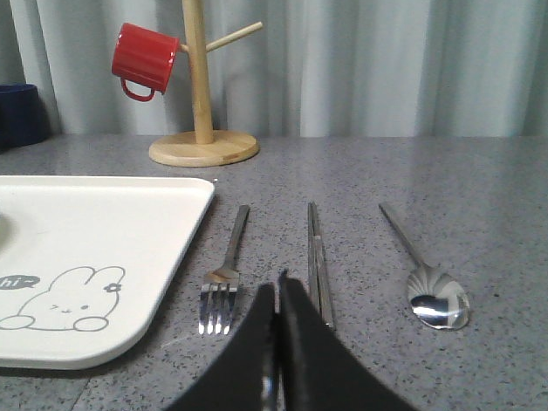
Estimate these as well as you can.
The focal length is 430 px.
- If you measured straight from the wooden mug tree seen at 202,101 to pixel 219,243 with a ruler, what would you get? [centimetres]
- 27.1 centimeters
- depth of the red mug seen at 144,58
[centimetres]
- It's 49.9 centimeters away.
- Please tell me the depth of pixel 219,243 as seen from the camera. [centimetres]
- It's roughly 35.5 centimeters from the lens.
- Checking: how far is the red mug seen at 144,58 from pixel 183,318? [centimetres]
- Estimated: 34.6 centimeters.
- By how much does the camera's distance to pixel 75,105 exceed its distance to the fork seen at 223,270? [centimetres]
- Close to 39.0 centimeters.
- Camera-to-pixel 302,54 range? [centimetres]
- I'd estimate 61.7 centimeters.
